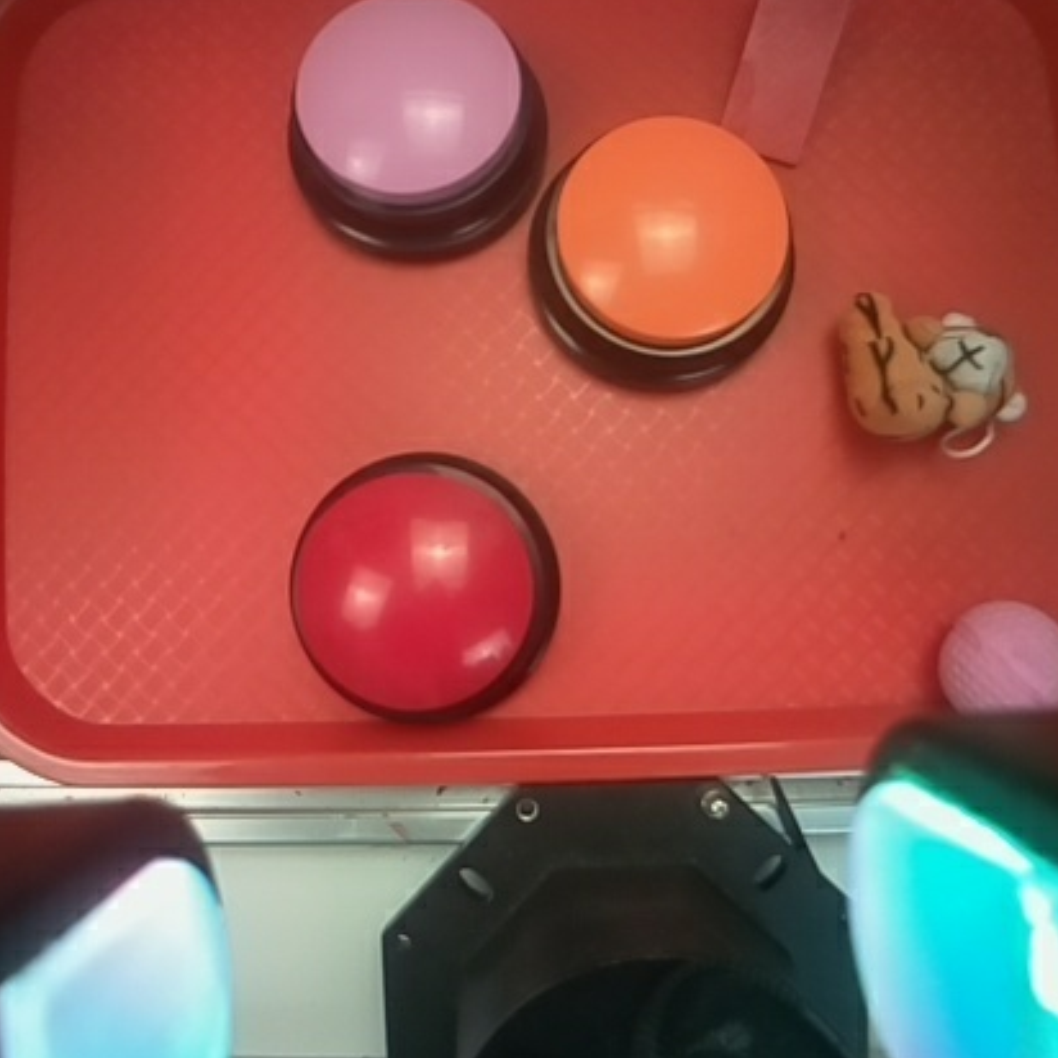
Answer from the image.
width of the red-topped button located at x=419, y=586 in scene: 82 mm.
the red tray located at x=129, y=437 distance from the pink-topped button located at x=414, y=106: 143 mm.
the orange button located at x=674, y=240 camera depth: 256 mm.
